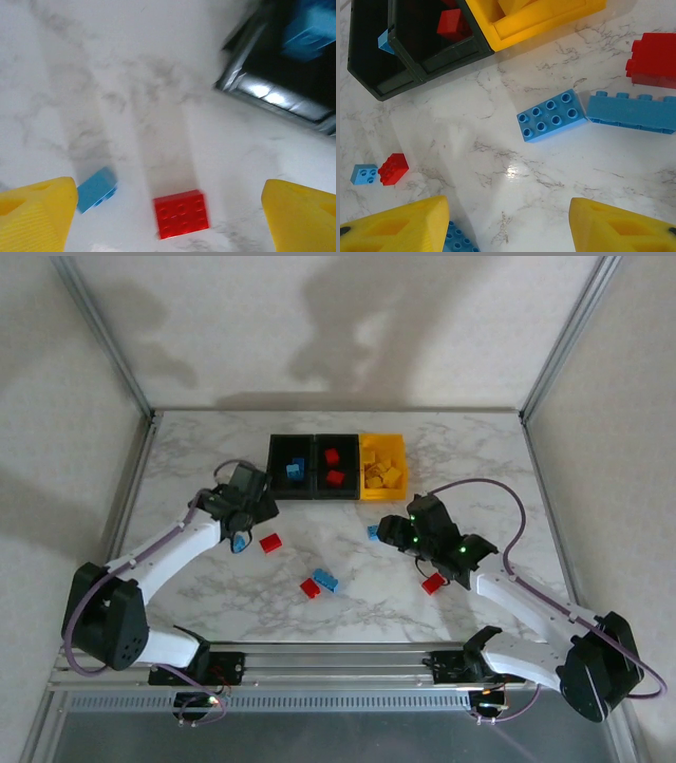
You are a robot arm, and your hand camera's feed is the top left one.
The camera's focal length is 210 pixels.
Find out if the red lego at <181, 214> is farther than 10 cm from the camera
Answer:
yes
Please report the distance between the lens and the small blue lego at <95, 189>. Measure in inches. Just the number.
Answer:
6.5
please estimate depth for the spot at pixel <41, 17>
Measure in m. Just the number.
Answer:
0.202
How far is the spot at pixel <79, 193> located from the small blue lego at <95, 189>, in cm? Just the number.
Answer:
1.3
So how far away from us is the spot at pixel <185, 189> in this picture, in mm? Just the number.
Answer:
205
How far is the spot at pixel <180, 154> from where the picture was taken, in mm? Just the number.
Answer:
208
